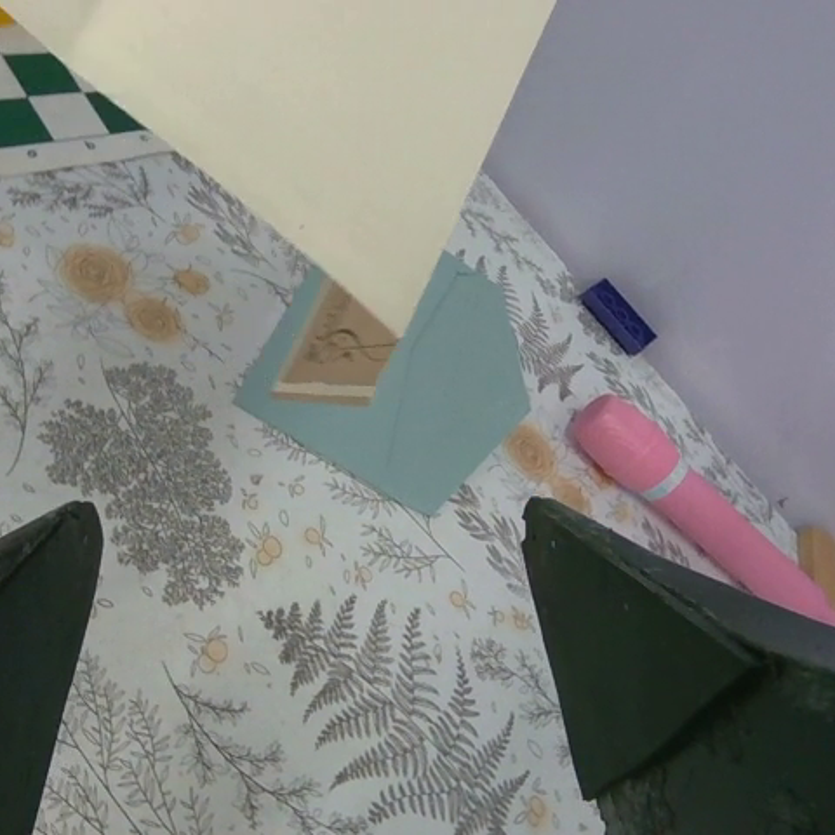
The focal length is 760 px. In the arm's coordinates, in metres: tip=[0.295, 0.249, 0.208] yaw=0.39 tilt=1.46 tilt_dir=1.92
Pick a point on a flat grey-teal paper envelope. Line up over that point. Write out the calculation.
Flat grey-teal paper envelope: at (437, 400)
Spot straight below the gripper: (114, 720)
Offset right in the image ≈ 0.171 m
Offset up in the image ≈ 0.205 m
Image right, in the arm's axes = (cos(yaw), sin(yaw)) = (cos(0.39), sin(0.39)) = (0.925, 0.380)
Image up, in the arm's axes = (-sin(yaw), cos(yaw)) = (-0.380, 0.925)
Move = offset right * image right + offset up * image up = 0.171 * (0.925, 0.380) + 0.205 * (-0.380, 0.925) = (0.080, 0.255) m
Target = tip + move = (0.295, 0.249) + (0.080, 0.255) = (0.375, 0.504) m
Distance to move = sqrt(0.080^2 + 0.255^2) = 0.267 m
Lined up before moving (within 0.02 m)? 0.267 >= 0.02, so no
